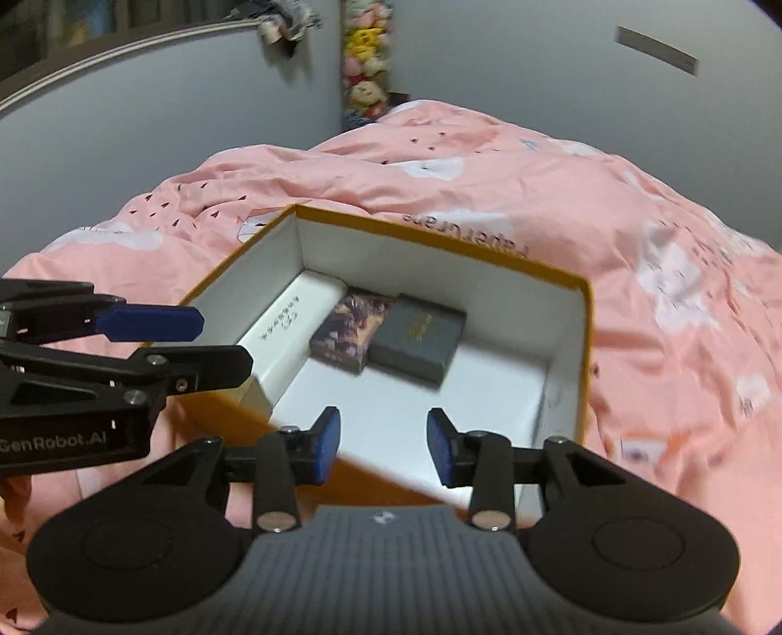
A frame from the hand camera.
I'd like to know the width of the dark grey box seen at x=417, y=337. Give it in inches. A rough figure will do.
3 inches
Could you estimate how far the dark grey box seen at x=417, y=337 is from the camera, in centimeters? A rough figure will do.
34 centimeters
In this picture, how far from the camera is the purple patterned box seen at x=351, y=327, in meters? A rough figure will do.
0.36 meters
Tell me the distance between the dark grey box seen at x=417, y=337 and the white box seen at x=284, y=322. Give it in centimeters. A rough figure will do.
13 centimeters
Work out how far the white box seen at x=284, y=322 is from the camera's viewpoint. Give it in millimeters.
354 millimeters
